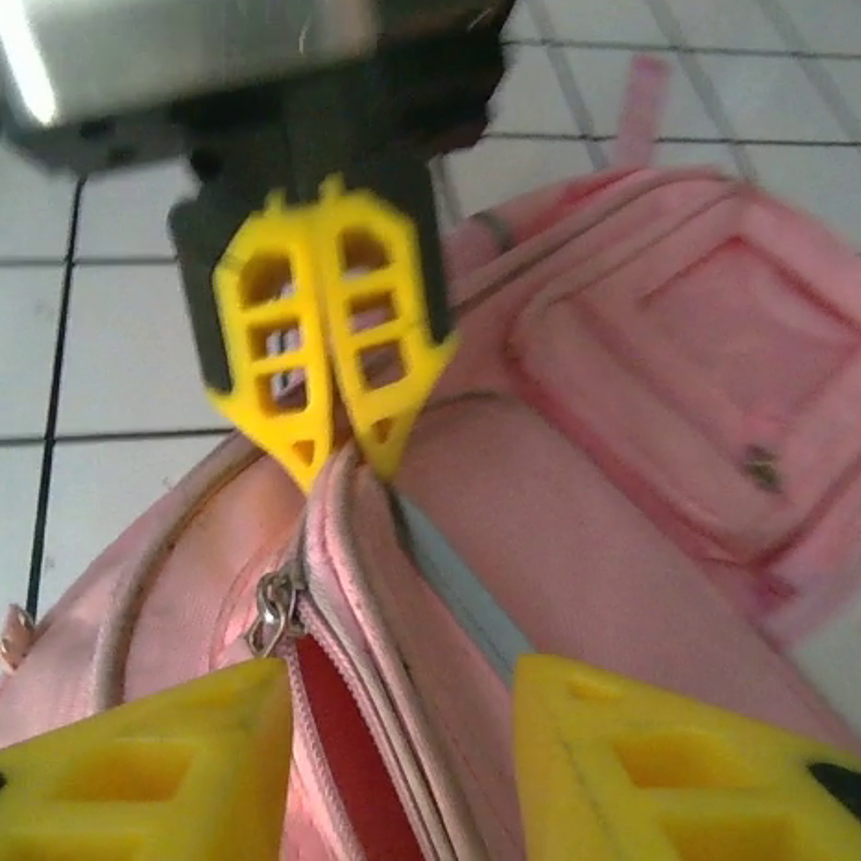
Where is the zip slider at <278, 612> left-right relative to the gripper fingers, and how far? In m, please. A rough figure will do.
0.02 m to the left
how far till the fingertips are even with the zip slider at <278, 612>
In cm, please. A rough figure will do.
4 cm
